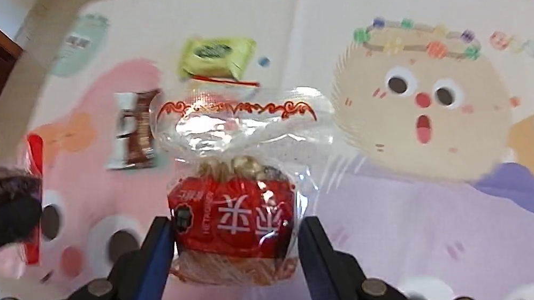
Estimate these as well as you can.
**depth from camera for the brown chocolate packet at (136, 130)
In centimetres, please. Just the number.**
30.2

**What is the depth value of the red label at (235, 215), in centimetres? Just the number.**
10.6

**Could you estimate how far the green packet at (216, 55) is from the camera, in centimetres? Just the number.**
30.8

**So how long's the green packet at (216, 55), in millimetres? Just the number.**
71

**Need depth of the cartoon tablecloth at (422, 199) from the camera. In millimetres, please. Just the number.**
217

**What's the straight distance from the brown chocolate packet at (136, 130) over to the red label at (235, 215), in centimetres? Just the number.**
22.0

